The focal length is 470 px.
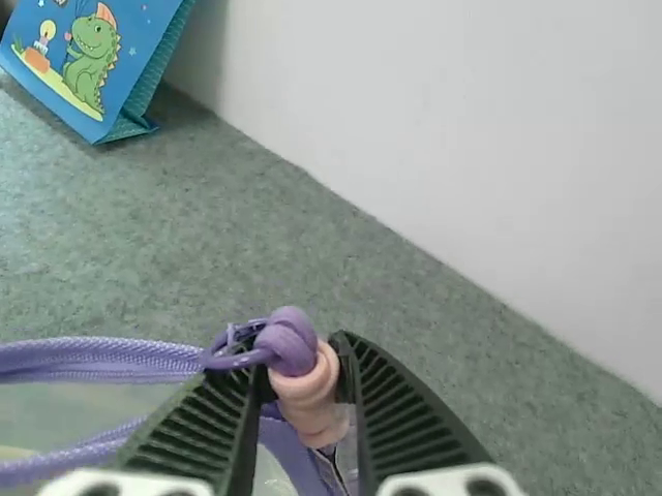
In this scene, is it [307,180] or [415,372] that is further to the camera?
[307,180]

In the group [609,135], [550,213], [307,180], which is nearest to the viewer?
[609,135]

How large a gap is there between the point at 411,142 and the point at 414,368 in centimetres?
22.4

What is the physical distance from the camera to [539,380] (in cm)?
44.8

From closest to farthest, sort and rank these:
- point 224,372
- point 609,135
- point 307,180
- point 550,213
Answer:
point 224,372 → point 609,135 → point 550,213 → point 307,180

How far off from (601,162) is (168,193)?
16.13 inches

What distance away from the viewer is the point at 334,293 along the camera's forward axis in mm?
455

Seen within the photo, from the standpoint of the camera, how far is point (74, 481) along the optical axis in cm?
7.0

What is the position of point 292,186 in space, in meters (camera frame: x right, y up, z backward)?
(-0.058, 0.073, -0.545)

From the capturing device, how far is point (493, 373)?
17.35 inches

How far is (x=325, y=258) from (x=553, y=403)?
0.256 metres

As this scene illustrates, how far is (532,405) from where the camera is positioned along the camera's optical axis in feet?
1.404

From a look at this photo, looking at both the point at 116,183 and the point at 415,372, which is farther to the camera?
the point at 116,183

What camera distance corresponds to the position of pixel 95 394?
0.342 m

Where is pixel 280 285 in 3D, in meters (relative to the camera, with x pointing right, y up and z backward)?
(-0.058, -0.035, -0.446)

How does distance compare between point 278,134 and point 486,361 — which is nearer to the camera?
point 486,361

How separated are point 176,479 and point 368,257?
16.94 inches

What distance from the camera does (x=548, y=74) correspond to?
38.0cm

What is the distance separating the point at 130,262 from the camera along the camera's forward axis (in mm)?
422

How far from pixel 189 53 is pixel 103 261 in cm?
30.4

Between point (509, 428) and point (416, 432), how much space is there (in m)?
0.366

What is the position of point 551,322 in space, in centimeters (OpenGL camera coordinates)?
(21.9, -7.7, -48.7)

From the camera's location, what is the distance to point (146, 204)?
1.549ft
